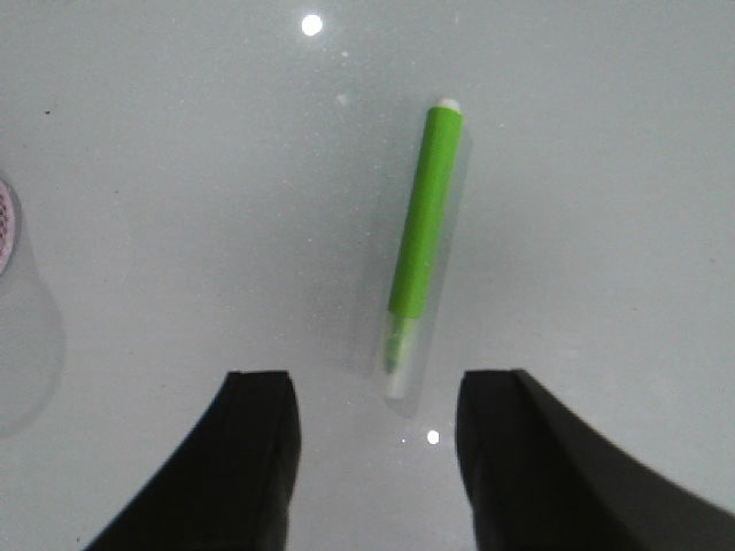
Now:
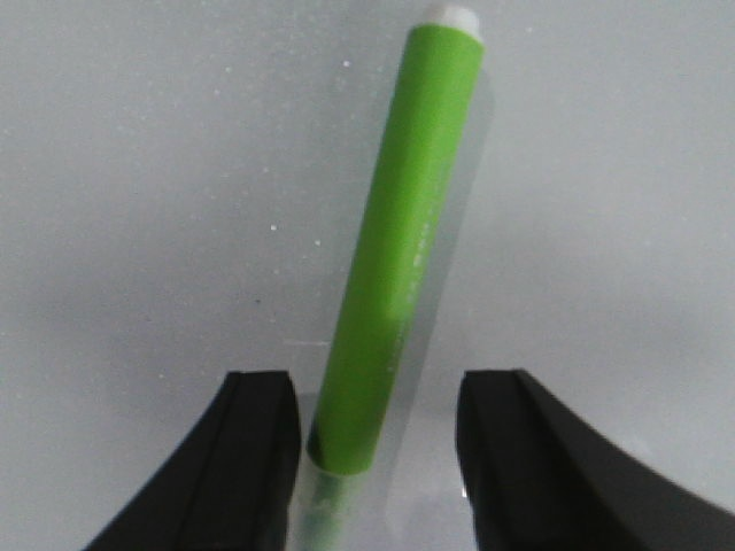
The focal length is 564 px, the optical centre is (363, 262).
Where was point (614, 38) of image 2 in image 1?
[535, 112]
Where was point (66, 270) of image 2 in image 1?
[267, 235]
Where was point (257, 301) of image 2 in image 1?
[363, 246]
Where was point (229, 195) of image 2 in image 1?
[349, 194]
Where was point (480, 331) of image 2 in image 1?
[478, 256]
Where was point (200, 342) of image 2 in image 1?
[334, 269]
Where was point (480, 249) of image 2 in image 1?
[476, 215]
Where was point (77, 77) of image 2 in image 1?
[276, 142]
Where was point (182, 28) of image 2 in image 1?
[327, 117]
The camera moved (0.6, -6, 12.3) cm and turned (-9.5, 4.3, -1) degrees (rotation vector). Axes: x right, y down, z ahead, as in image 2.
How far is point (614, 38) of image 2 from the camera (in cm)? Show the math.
Match in image 1: (535, 112)
Lens distortion: small
Without the rotation = (535, 112) rotated by (9.5, -4.3, 1) degrees = (502, 13)
Shift in x = 502 - 614 = -112 px
Pixels from centre = 502 - 363 = 139 px
Depth = (focal length * move right - pixels from centre * move ahead) / shift = (564 * 0.6 - 139 * 12.3) / (-112) = (338.4 - 1709.7) / (-112) = -1371.3 / (-112) = 12.2 cm
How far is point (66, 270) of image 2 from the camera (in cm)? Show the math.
Match in image 1: (267, 235)
Lens distortion: small
Without the rotation = (267, 235) rotated by (9.5, -4.3, 1) degrees = (221, 136)
Shift in x = 221 - 66 = 155 px
Pixels from centre = 221 - 363 = -142 px
Depth = (focal length * move right - pixels from centre * move ahead) / shift = (564 * 0.6 - (-142) * 12.3) / 155 = (338.4 - (-1746.6)) / 155 = 2085 / 155 = 13.5 cm
